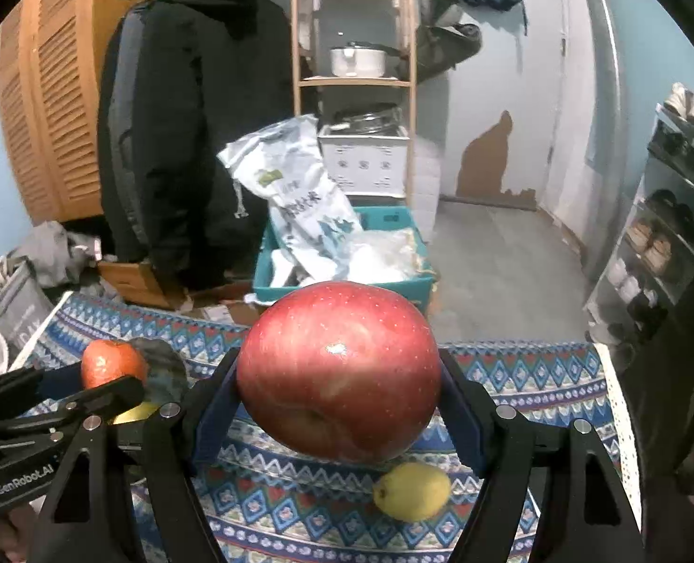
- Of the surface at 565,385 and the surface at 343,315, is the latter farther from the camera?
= No
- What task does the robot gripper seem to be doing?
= Picking up fruit
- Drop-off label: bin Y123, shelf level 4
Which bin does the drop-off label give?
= The label gives bin Y123.
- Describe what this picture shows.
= A black gripper holds a large red apple above a patterned cloth with other fruit on it, in a room with hanging dark clothes, a shelf and a rack of shoes.
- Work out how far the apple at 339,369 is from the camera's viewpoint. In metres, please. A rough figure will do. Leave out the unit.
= 0.08
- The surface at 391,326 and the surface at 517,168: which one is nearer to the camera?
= surface at 391,326
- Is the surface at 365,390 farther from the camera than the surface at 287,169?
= No
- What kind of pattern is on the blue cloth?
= Rows of diamonds and zigzags
